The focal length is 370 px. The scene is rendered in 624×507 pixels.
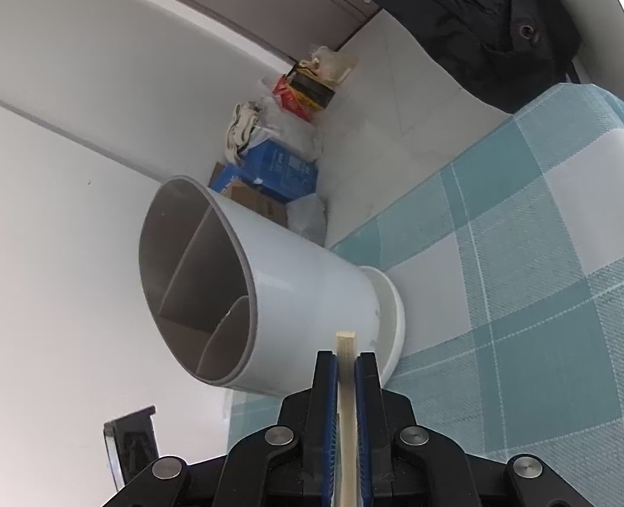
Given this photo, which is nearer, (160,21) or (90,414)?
(90,414)

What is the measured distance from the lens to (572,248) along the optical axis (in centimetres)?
15.4

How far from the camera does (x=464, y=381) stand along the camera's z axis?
181mm

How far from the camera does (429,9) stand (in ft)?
0.942

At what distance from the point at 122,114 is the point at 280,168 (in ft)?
2.601

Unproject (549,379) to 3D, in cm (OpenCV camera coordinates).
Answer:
(11.2, 6.0, 13.9)

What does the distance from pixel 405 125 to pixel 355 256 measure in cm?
97.4

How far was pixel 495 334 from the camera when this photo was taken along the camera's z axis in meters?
0.178

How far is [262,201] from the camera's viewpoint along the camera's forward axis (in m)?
1.294

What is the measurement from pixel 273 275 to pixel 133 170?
1.363m

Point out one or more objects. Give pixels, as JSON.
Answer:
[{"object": "single chopstick", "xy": [346, 378]}]

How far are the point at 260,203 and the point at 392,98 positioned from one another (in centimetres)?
65.4

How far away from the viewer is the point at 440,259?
0.237m

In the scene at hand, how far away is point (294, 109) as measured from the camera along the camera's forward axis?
186.9 centimetres

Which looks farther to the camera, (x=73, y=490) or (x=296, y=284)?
(x=73, y=490)

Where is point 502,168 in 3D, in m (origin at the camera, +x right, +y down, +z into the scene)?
(0.127, -0.059, 0.218)

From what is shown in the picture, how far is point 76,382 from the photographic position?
0.877 meters

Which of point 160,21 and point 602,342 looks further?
point 160,21
